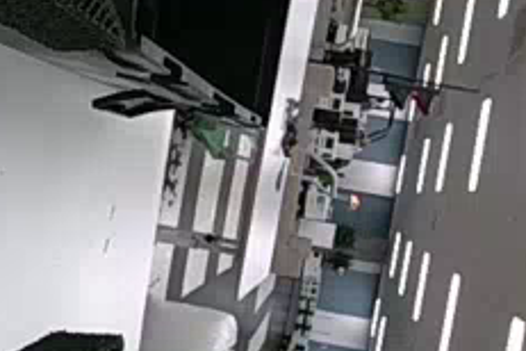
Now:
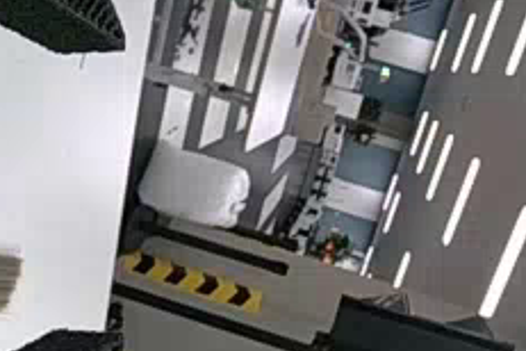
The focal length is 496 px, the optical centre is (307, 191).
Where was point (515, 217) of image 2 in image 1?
[507, 330]
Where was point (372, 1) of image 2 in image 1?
[333, 137]
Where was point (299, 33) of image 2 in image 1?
[277, 179]
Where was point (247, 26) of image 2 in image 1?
[221, 174]
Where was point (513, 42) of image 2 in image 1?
[469, 160]
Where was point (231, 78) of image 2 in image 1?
[208, 225]
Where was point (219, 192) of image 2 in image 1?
[207, 341]
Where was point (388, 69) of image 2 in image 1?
[356, 196]
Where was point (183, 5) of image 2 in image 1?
hidden
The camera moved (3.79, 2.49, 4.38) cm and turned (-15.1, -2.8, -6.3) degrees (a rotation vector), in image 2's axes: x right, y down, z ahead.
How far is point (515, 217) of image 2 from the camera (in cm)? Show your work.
In image 1: (507, 330)
Lens distortion: small
Corrected for the turn = (507, 330) rotated by (15.1, 2.8, 6.3) degrees = (517, 219)
Parallax in x = 517 - 515 = 2 px, too small to triangulate
Depth: about 463.0 cm
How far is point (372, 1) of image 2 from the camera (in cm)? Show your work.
In image 1: (333, 137)
Lens distortion: small
Corrected for the turn = (333, 137) rotated by (15.1, 2.8, 6.3) degrees = (374, 2)
Parallax in x = 374 - 372 = 2 px, too small to triangulate
Depth: about 880.4 cm
